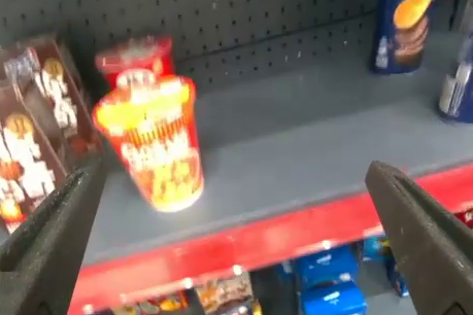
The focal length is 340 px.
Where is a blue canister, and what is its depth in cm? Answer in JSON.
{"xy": [402, 20], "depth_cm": 40.9}
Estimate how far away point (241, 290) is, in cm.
64.2
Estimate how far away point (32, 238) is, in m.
0.08
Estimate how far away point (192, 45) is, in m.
0.49
